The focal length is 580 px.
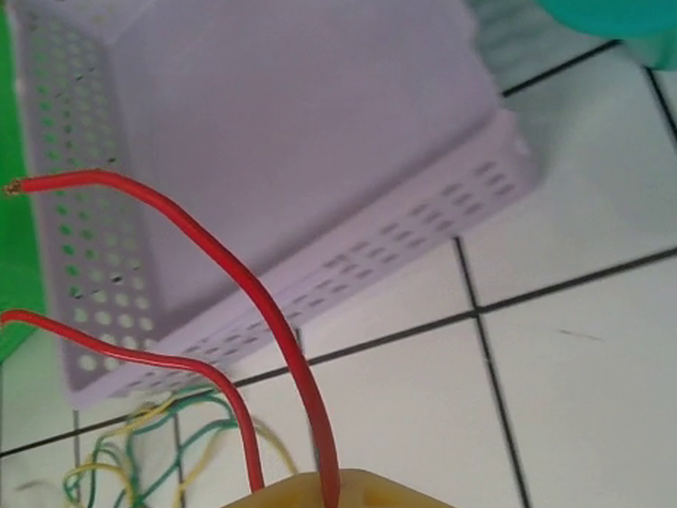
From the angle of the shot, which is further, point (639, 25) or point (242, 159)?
point (242, 159)

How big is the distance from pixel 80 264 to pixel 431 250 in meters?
0.203

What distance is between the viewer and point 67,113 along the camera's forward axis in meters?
0.402

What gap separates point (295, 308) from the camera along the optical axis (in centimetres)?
28.5

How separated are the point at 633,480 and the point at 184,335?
0.192 m

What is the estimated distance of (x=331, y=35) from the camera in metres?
0.354

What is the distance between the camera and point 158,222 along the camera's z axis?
39.5cm

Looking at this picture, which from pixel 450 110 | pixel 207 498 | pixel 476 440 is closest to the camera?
pixel 476 440

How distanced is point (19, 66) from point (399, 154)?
26.9 cm

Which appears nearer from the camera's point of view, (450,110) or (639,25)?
(639,25)

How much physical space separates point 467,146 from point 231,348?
16.7 centimetres

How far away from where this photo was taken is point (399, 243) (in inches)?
10.20

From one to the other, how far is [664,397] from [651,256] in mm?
57

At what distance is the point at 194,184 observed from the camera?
386 millimetres

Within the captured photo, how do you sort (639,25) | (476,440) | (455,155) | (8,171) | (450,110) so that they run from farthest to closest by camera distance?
(8,171), (450,110), (476,440), (455,155), (639,25)

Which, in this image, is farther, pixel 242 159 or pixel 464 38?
pixel 242 159

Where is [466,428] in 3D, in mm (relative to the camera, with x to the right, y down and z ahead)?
(58, 79, 258)

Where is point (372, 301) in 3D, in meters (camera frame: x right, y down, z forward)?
(0.018, 0.025, 0.299)

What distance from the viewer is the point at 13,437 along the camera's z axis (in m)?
0.434

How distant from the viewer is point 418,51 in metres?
0.318

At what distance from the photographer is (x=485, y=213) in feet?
0.881

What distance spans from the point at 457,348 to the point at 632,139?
118mm

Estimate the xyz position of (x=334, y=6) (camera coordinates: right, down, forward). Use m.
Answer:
(-0.003, -0.149, 0.358)
